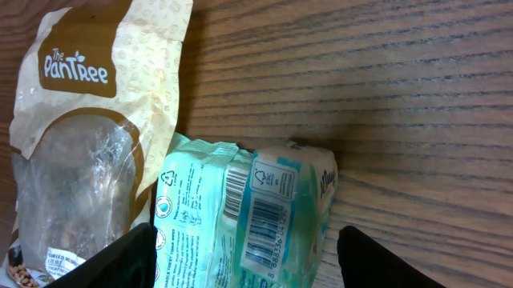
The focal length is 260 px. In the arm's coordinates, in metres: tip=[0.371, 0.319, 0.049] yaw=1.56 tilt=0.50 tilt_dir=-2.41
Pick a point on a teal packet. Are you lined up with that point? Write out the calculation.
Teal packet: pixel (292, 180)
Going straight down, the gripper lands at: (259, 231)
Gap right in the image ≈ 0.014 m
Gap up in the image ≈ 0.022 m
Image right, in the arm's axes = (cos(yaw), sin(yaw)) = (cos(1.56), sin(1.56)) = (0.011, 1.000)
Image up, in the arm's axes = (-sin(yaw), cos(yaw)) = (-1.000, 0.011)
Move = gap right · image right + gap up · image up = 0.014 · (0.011, 1.000) + 0.022 · (-1.000, 0.011) = (-0.022, 0.014) m
Goal = tip + move = (0.371, 0.319) + (-0.022, 0.014) = (0.349, 0.333) m
Distance to move = √((-0.022)² + 0.014²) = 0.026 m
Lined up (within 0.02 m)? 0.026 ≥ 0.02, so no
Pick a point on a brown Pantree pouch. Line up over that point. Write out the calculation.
Brown Pantree pouch: pixel (93, 124)
Going straight down, the gripper lands at: (259, 231)
Gap right in the image ≈ -0.114 m
Gap up in the image ≈ 0.042 m
Image right, in the arm's axes = (cos(yaw), sin(yaw)) = (cos(1.56), sin(1.56)) = (0.011, 1.000)
Image up, in the arm's axes = (-sin(yaw), cos(yaw)) = (-1.000, 0.011)
Move = gap right · image right + gap up · image up = -0.114 · (0.011, 1.000) + 0.042 · (-1.000, 0.011) = (-0.043, -0.114) m
Goal = tip + move = (0.371, 0.319) + (-0.043, -0.114) = (0.328, 0.205) m
Distance to move = √((-0.043)² + (-0.114)²) = 0.122 m
Lined up to begin with (within 0.02 m)? 0.122 ≥ 0.02, so no
